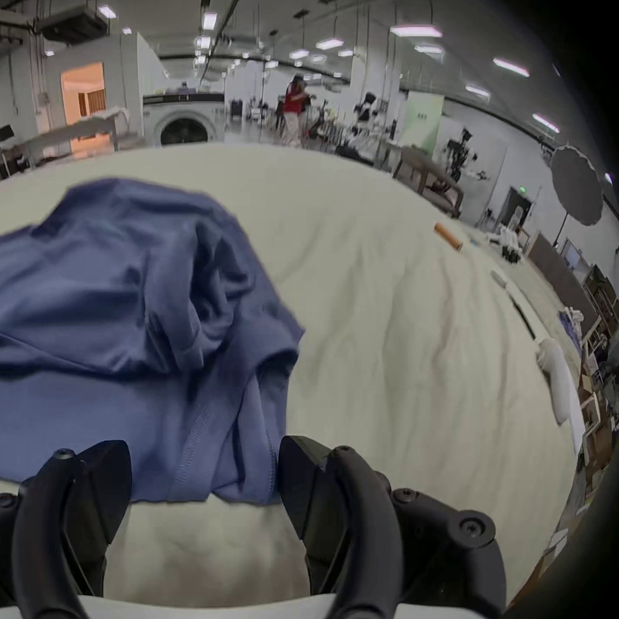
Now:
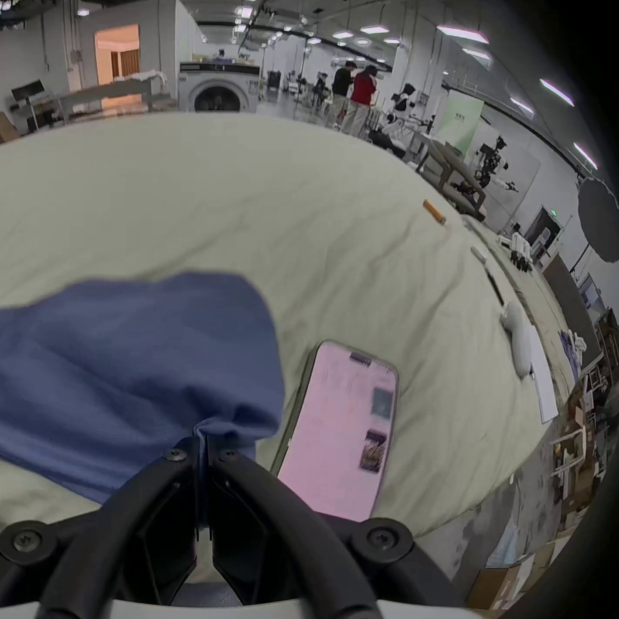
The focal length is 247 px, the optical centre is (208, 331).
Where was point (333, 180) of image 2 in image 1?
[343, 221]
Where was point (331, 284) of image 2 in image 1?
[395, 439]
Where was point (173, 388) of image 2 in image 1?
moved
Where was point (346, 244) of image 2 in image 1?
[397, 340]
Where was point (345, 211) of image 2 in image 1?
[378, 274]
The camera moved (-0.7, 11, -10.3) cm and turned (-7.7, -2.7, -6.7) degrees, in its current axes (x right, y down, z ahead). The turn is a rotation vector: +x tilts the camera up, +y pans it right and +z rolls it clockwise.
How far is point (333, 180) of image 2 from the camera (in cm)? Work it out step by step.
Match in image 1: (343, 221)
Lens distortion: too large to triangulate
Depth by eye ≈ 36.4 cm
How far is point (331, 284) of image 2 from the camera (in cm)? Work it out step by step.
Match in image 1: (395, 439)
Lens distortion: too large to triangulate
Depth by eye ≈ 22.2 cm
